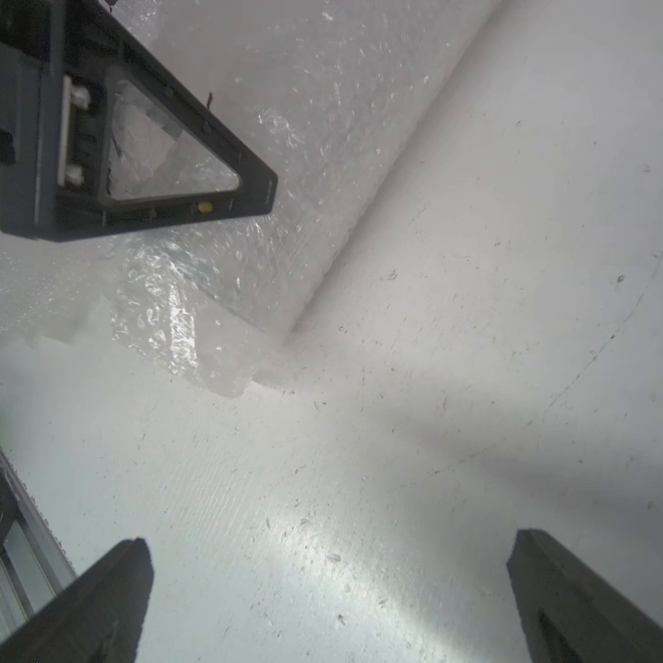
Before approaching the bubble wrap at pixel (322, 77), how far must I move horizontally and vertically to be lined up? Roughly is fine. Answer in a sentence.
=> Go 1 cm right and 11 cm up.
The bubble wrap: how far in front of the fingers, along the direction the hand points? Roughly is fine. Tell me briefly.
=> Looks like 16 cm.
